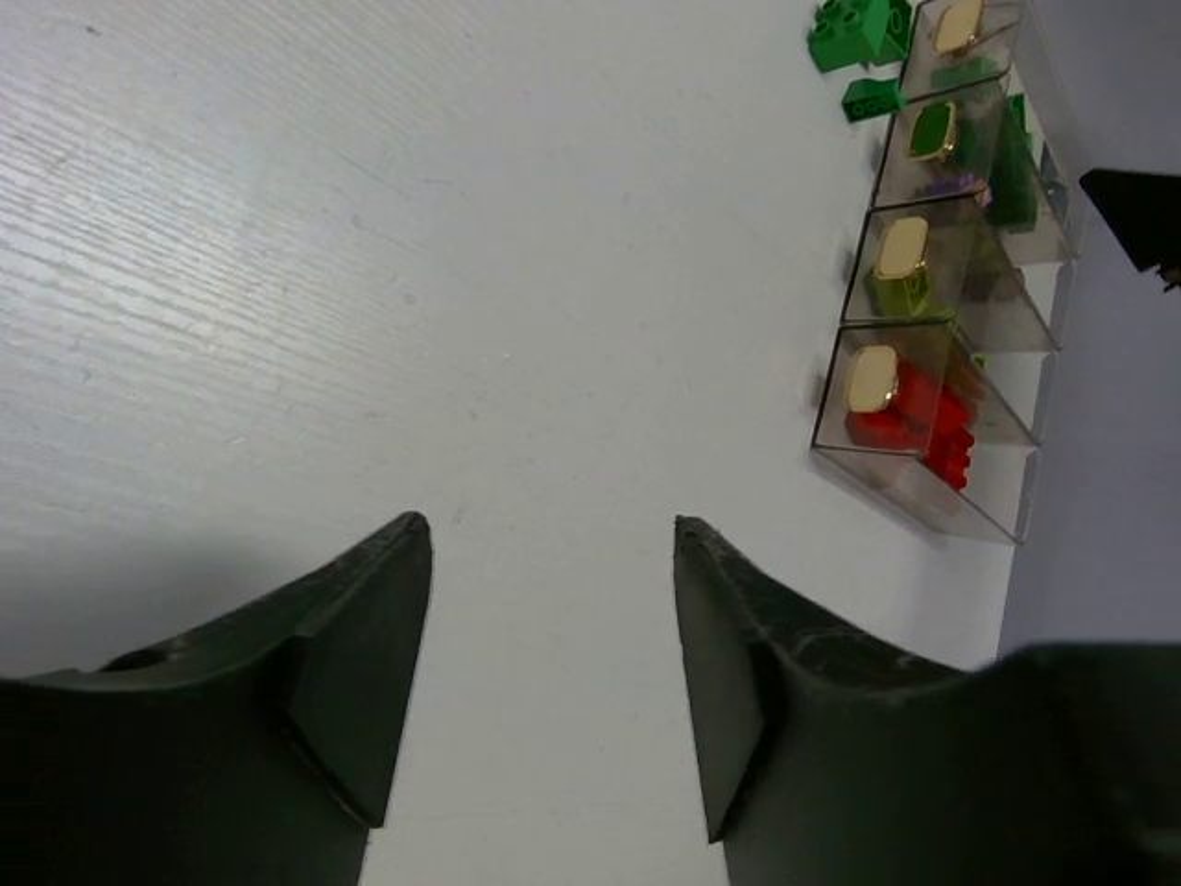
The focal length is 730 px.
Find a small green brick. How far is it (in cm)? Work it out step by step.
Location: (868, 100)
Endpoints: (842, 105), (899, 91)
Size in pixels = sqrt((899 - 842)^2 + (105 - 91)^2) = 59 px
True size ≈ 3.1 cm
Distance from the camera = focal length * true size / size in pixels = 730 * 3.1 / 59 = 38.4 cm
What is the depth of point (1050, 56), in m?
0.598
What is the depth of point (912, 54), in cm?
46.8
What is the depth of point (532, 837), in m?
0.300
